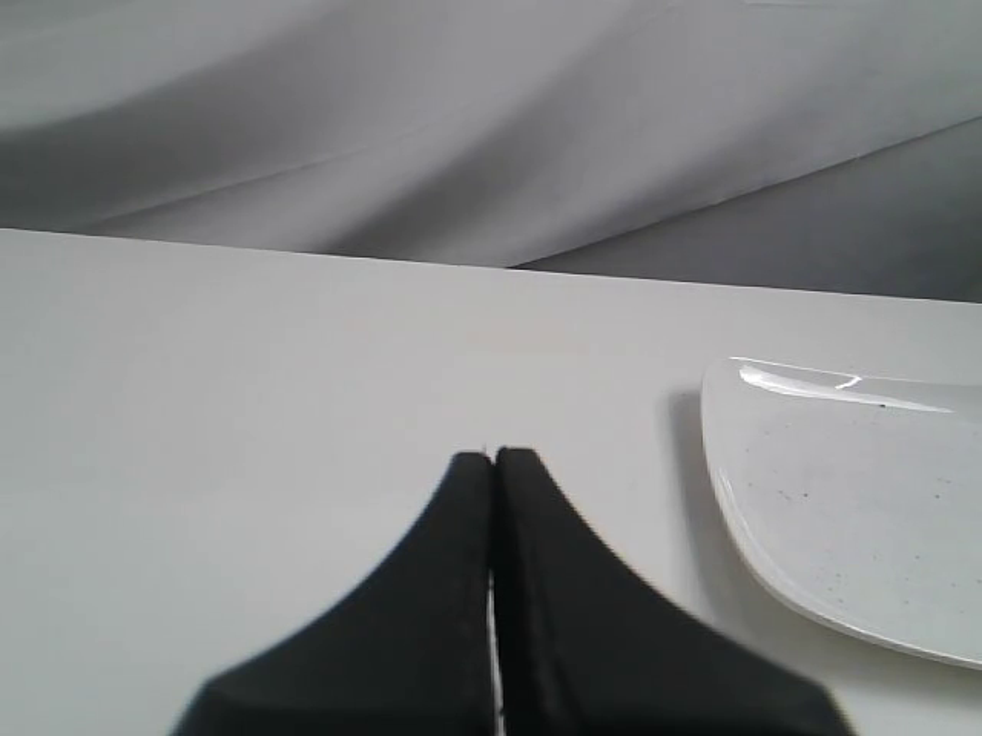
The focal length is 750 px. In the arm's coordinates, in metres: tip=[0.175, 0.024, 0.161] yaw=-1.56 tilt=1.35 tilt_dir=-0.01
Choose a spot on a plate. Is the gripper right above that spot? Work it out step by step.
Plate: at (860, 506)
Where the gripper would land: below the image
Error right in the image ~ 0.204 m
Error up in the image ~ 0.202 m
Image right, in the arm's axes = (cos(yaw), sin(yaw)) = (cos(-1.56), sin(-1.56)) = (0.011, -1.000)
Image up, in the arm's axes = (-sin(yaw), cos(yaw)) = (1.000, 0.011)
Move = error right * image right + error up * image up = 0.204 * (0.011, -1.000) + 0.202 * (1.000, 0.011) = (0.204, -0.202) m
Target = tip + move = (0.175, 0.024) + (0.204, -0.202) = (0.379, -0.178) m
Length of the move = sqrt(0.204**2 + (-0.202)**2) = 0.287 m
Lined up (within 0.02 m)? 0.287 >= 0.02, so no
